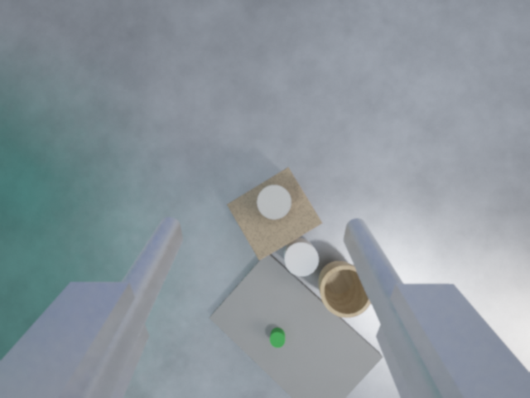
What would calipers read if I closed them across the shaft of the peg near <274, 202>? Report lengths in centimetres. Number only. 3
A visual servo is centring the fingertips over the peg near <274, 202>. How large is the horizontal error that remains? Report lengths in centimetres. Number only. 2
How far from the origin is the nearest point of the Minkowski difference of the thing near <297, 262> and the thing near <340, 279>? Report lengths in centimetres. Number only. 1
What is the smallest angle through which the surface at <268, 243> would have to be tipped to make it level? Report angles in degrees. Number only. 0
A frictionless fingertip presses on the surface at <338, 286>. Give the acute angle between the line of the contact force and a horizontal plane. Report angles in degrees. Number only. 90
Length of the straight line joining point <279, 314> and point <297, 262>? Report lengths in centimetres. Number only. 7
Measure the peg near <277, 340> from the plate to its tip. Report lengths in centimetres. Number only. 1
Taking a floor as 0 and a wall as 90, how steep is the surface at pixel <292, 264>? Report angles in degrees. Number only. 0
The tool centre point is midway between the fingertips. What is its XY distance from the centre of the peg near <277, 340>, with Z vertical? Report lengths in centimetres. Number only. 13
